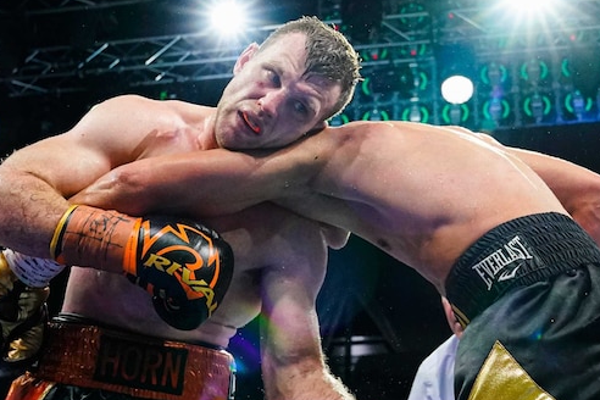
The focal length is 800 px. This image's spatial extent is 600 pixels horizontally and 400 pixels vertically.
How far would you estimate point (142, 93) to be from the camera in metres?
6.01

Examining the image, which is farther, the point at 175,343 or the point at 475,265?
the point at 175,343

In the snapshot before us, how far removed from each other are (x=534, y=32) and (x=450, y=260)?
14.0ft

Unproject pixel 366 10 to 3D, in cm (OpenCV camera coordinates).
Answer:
(42, -119, 501)

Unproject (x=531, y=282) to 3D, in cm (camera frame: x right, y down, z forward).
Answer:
(38, 14, 130)

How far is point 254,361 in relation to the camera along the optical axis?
703 cm

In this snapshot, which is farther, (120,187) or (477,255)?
(120,187)

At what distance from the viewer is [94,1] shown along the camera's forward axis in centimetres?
547

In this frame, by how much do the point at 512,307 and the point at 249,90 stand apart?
0.81m

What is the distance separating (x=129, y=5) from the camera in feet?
17.6

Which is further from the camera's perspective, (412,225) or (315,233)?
(315,233)

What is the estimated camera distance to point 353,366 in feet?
21.7

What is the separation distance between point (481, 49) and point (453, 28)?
11.8 inches

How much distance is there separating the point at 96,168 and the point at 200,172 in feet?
0.81

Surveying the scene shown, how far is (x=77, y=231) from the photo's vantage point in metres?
1.50

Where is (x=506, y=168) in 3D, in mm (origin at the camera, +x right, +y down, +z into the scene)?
(396, -60, 1522)

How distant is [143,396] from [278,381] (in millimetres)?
289

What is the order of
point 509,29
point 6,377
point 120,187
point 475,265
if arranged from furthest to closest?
point 6,377 > point 509,29 > point 120,187 > point 475,265

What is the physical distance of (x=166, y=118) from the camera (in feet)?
6.20

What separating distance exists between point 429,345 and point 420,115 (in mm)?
1959

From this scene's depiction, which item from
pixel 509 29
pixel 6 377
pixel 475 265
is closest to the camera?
pixel 475 265

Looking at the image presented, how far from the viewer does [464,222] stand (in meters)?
1.42

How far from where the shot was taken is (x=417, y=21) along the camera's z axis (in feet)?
17.7
